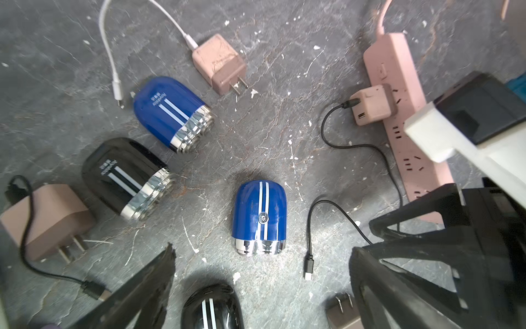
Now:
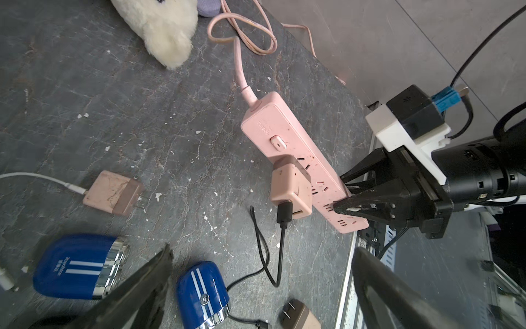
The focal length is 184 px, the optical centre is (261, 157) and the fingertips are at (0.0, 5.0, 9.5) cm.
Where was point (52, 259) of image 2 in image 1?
[152, 91]
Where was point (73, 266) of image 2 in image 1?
[166, 105]
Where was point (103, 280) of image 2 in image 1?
[182, 134]
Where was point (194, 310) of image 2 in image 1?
[250, 221]
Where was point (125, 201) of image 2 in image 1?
[226, 72]
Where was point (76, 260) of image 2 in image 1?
[169, 100]
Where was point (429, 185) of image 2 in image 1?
out of view
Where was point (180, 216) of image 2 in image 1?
[266, 125]
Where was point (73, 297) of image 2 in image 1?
[158, 136]
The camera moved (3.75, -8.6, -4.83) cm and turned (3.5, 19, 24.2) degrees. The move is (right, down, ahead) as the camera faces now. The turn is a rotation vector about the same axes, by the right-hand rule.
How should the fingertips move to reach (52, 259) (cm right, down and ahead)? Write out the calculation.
Same point in image 1: (152, 91)
Lens distortion: small, but non-square pixels can throw off triangulation
Depth by eye: about 17.8 cm
Right of the camera: about -20.4 cm
Down from the camera: about 9.3 cm
Offset = (right, down, depth) - fingertips = (-20.4, 9.3, 17.8) - (0.0, 5.0, 9.5) = (-20.4, 4.3, 8.3) cm
Is that point where the fingertips would close? no
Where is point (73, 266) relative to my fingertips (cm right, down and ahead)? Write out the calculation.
Same point in image 1: (166, 105)
Lens distortion: small, but non-square pixels can throw off triangulation
Depth by eye: about 18.1 cm
Right of the camera: about -18.6 cm
Down from the camera: about 10.1 cm
Offset = (right, down, depth) - fingertips = (-18.6, 10.1, 18.1) - (0.0, 5.0, 9.5) = (-18.6, 5.1, 8.6) cm
Is that point where the fingertips would close? no
